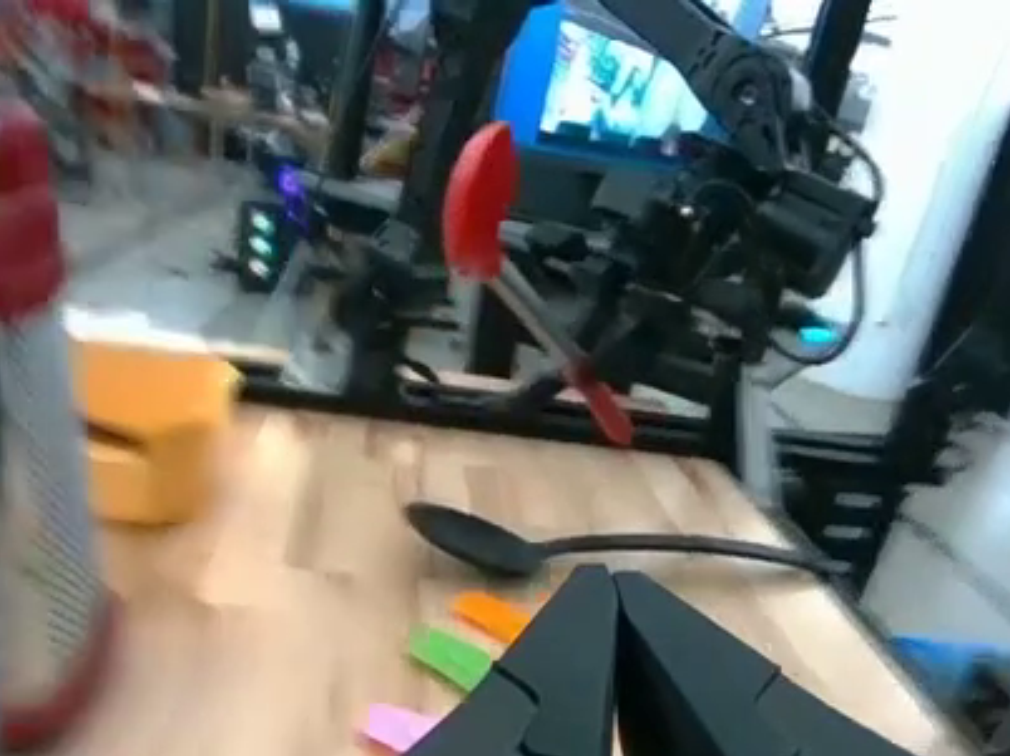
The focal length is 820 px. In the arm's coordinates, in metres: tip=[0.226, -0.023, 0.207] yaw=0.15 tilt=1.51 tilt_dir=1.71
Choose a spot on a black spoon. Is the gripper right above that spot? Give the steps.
Black spoon: at (476, 541)
Where the gripper would land: below the image
Error right in the image ≈ -0.016 m
Error up in the image ≈ 0.311 m
Image right, in the arm's axes = (cos(yaw), sin(yaw)) = (cos(0.15), sin(0.15)) = (0.989, 0.149)
Image up, in the arm's axes = (-sin(yaw), cos(yaw)) = (-0.149, 0.989)
Move = error right × image right + error up × image up = -0.016 × (0.989, 0.149) + 0.311 × (-0.149, 0.989) = (-0.062, 0.305) m
Target = tip + move = (0.226, -0.023) + (-0.062, 0.305) = (0.164, 0.282) m
Length of the move = √((-0.062)² + 0.305²) = 0.311 m
Lined up (within 0.02 m)? 0.311 ≥ 0.02, so no
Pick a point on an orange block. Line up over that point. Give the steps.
Orange block: at (483, 606)
Where the gripper would land: below the image
Error right in the image ≈ -0.007 m
Error up in the image ≈ 0.270 m
Image right, in the arm's axes = (cos(yaw), sin(yaw)) = (cos(0.15), sin(0.15)) = (0.989, 0.149)
Image up, in the arm's axes = (-sin(yaw), cos(yaw)) = (-0.149, 0.989)
Move = error right × image right + error up × image up = -0.007 × (0.989, 0.149) + 0.270 × (-0.149, 0.989) = (-0.047, 0.266) m
Target = tip + move = (0.226, -0.023) + (-0.047, 0.266) = (0.179, 0.243) m
Length of the move = √((-0.047)² + 0.266²) = 0.270 m
Lined up to begin with (within 0.02 m)? 0.270 ≥ 0.02, so no
